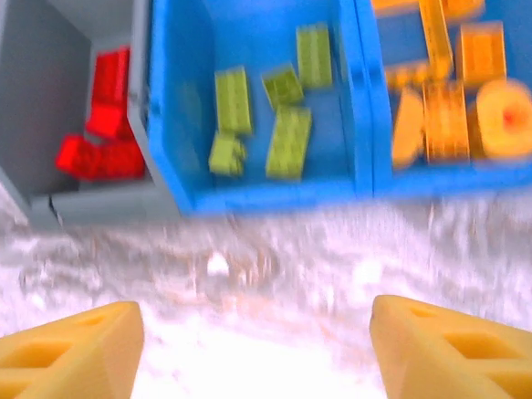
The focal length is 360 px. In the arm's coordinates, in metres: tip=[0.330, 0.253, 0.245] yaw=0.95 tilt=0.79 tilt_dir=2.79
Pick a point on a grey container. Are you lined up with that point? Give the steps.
Grey container: pixel (67, 11)
Spot straight below the gripper: (324, 299)
Offset right in the image: about -0.246 m
Offset up in the image: about 0.302 m
Image right, in the arm's axes = (cos(yaw), sin(yaw)) = (cos(0.95), sin(0.95)) = (0.582, 0.813)
Image up, in the arm's axes = (-sin(yaw), cos(yaw)) = (-0.813, 0.582)
Move = offset right * image right + offset up * image up = -0.246 * (0.582, 0.813) + 0.302 * (-0.813, 0.582) = (-0.389, -0.024) m
Goal = tip + move = (0.330, 0.253) + (-0.389, -0.024) = (-0.059, 0.229) m
Distance to move = sqrt((-0.389)^2 + (-0.024)^2) = 0.390 m
Lined up (within 0.02 m)? 0.390 >= 0.02, so no
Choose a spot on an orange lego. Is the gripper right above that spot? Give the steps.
Orange lego: pixel (481, 57)
Spot straight below the gripper: (324, 299)
Offset right in the image: about 0.147 m
Offset up in the image: about 0.190 m
Image right, in the arm's axes = (cos(yaw), sin(yaw)) = (cos(0.95), sin(0.95)) = (0.582, 0.813)
Image up, in the arm's axes = (-sin(yaw), cos(yaw)) = (-0.813, 0.582)
Move = offset right * image right + offset up * image up = 0.147 * (0.582, 0.813) + 0.190 * (-0.813, 0.582) = (-0.069, 0.230) m
Goal = tip + move = (0.330, 0.253) + (-0.069, 0.230) = (0.261, 0.483) m
Distance to move = sqrt((-0.069)^2 + 0.230^2) = 0.240 m
Lined up (within 0.02 m)? 0.240 >= 0.02, so no
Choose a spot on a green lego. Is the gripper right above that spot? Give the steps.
Green lego: pixel (312, 38)
Spot straight below the gripper: (324, 299)
Offset right in the image: about 0.010 m, after correcting for the viewing angle (in raw pixels, the point is left of the landing spot)
Offset up in the image: about 0.246 m
Image right, in the arm's axes = (cos(yaw), sin(yaw)) = (cos(0.95), sin(0.95)) = (0.582, 0.813)
Image up, in the arm's axes = (-sin(yaw), cos(yaw)) = (-0.813, 0.582)
Move = offset right * image right + offset up * image up = 0.010 * (0.582, 0.813) + 0.246 * (-0.813, 0.582) = (-0.194, 0.151) m
Goal = tip + move = (0.330, 0.253) + (-0.194, 0.151) = (0.136, 0.404) m
Distance to move = sqrt((-0.194)^2 + 0.151^2) = 0.246 m
Lined up (within 0.02 m)? 0.246 >= 0.02, so no
